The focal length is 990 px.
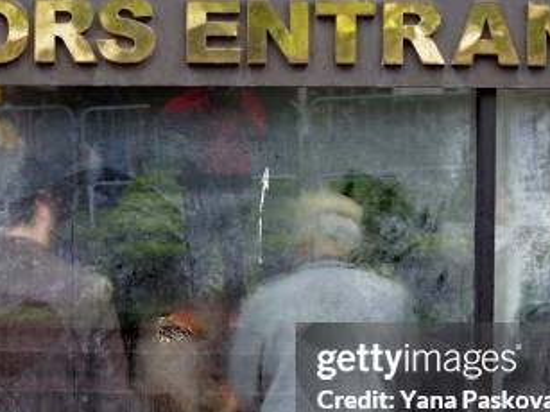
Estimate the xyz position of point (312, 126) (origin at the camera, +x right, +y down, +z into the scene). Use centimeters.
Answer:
(17, -37, 463)

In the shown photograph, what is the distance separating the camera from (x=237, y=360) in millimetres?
4585

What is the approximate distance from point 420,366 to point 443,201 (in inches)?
30.4

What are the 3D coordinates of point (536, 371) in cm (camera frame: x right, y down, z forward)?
(121, 77, 467)

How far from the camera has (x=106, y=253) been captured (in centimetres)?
456

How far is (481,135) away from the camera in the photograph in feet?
15.2

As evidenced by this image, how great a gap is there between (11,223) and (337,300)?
1.56 meters

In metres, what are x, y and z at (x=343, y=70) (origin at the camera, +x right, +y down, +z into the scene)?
(0.30, -0.60, 4.49)

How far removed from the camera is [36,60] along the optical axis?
172 inches

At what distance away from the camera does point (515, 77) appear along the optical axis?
179 inches

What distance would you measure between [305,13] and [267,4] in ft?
0.56

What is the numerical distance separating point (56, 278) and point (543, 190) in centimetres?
230

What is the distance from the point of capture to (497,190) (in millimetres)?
4693

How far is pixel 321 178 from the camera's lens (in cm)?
463

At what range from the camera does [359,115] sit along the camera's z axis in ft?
15.2

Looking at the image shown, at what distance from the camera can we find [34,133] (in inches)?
179

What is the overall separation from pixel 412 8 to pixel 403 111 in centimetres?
47

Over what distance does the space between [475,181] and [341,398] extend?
3.87 ft
